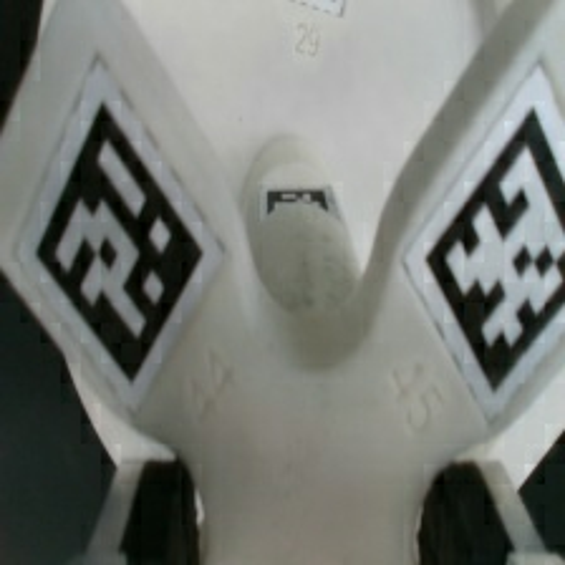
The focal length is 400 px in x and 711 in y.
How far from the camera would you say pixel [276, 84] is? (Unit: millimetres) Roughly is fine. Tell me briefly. Depth: 161 millimetres.
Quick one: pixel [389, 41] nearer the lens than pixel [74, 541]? yes
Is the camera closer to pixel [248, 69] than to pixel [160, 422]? no
